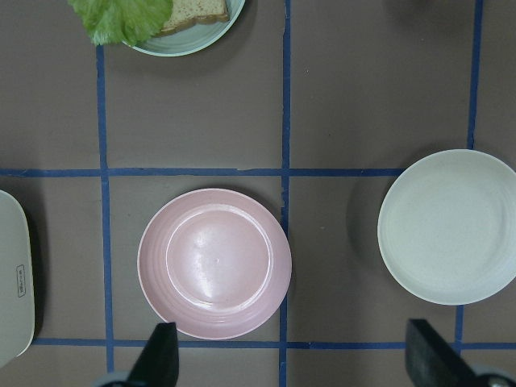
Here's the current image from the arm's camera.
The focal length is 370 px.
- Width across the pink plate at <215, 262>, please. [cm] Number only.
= 20.3
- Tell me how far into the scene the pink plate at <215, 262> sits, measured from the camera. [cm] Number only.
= 51.6
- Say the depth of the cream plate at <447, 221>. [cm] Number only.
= 49.8
